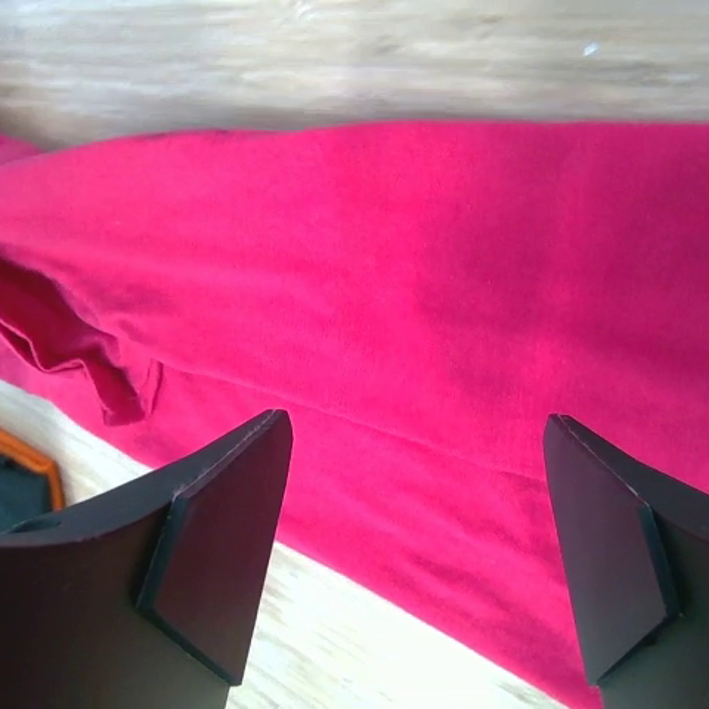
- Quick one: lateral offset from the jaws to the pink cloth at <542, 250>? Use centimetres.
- About 3.7 cm right, I think.
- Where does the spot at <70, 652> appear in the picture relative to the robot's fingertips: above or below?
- The spot at <70, 652> appears below the robot's fingertips in the picture.
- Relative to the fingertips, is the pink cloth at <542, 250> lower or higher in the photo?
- In the photo, the pink cloth at <542, 250> appears higher than the fingertips.
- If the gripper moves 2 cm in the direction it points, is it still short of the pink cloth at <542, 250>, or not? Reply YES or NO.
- YES.
